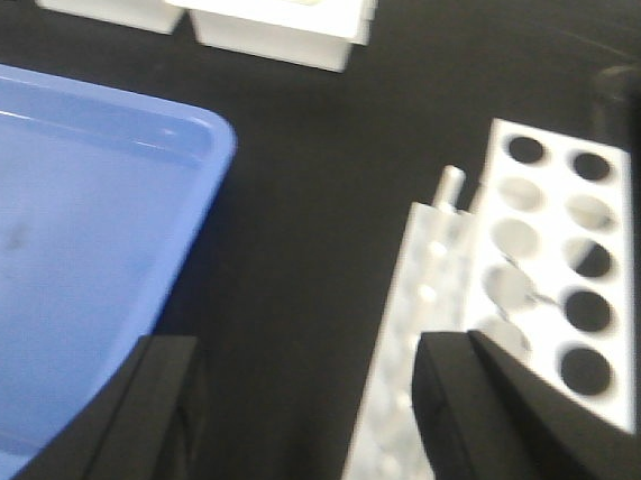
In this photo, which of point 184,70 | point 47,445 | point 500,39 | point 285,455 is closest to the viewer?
point 47,445

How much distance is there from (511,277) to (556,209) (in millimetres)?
50

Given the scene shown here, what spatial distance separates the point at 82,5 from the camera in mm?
497

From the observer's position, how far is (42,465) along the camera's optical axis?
0.076m

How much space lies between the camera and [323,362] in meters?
0.334

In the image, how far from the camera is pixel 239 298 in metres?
0.355

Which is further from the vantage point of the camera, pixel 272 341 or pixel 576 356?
pixel 272 341

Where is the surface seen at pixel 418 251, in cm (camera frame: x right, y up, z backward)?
(6.4, -0.8, -36.8)

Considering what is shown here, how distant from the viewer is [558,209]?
0.925 ft

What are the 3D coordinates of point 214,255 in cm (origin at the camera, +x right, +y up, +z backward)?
(-7.1, -1.0, -37.3)

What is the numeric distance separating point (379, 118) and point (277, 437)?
26.2 cm

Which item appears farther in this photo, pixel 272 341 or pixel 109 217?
pixel 109 217

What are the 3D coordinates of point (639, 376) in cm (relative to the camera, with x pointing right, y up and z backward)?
(18.9, -8.1, -33.9)

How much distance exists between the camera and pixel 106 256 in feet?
1.204

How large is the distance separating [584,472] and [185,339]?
7.1 centimetres

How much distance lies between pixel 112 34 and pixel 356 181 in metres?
0.272

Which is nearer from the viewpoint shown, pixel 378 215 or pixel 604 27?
pixel 378 215

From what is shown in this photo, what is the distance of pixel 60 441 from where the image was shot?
0.269 ft

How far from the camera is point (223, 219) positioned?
0.390 metres

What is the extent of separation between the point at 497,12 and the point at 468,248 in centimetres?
35.0

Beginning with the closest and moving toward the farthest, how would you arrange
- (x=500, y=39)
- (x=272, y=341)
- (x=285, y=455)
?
(x=285, y=455), (x=272, y=341), (x=500, y=39)

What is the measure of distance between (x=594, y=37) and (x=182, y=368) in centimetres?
54.6

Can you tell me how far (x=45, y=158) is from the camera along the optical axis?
412 millimetres
